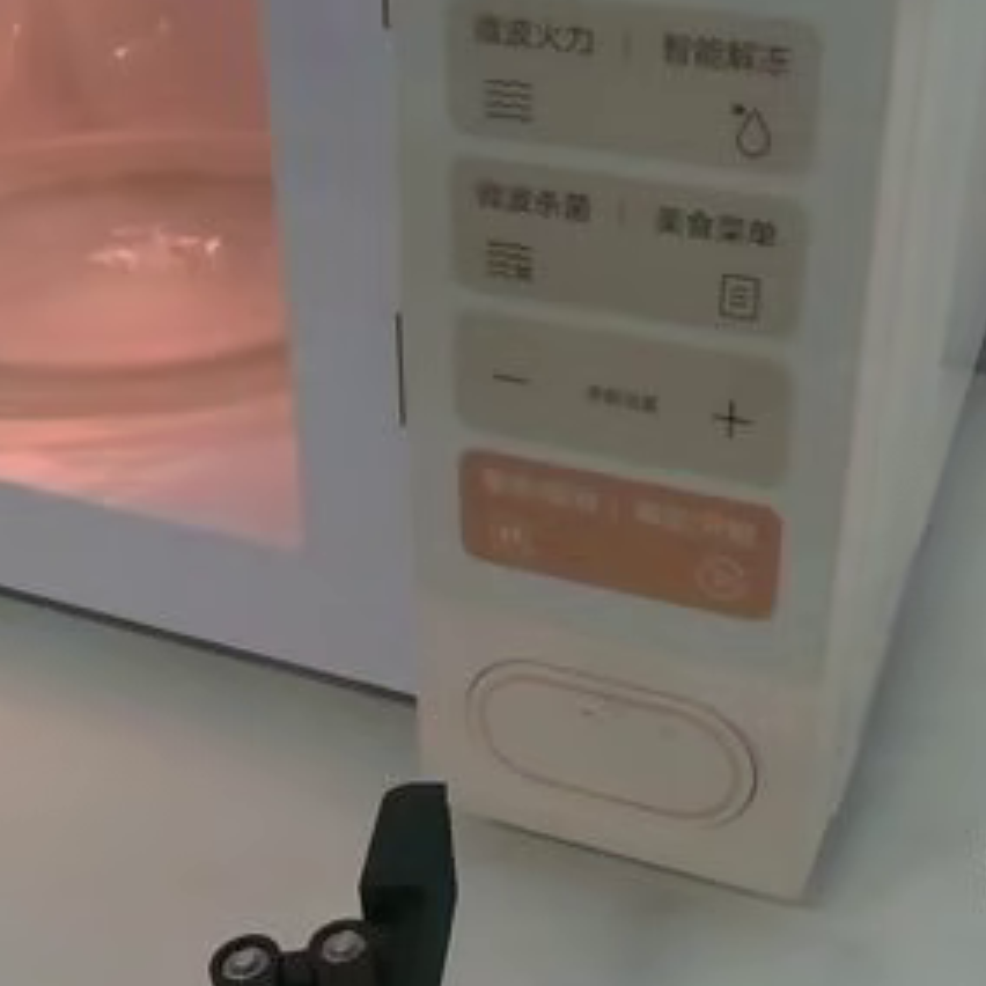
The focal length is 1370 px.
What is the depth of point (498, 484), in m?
0.243
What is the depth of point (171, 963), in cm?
26.0
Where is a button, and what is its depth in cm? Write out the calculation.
Location: (640, 400)
Opposite edges: (457, 370), (789, 425)
Apparent size = sqrt((789 - 457)^2 + (425 - 370)^2) = 337 px
Physical size ≈ 5.8 cm
Depth = focal length * physical size / apparent size = 1370 * 5.8 / 337 = 23.6 cm
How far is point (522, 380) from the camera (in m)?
0.233
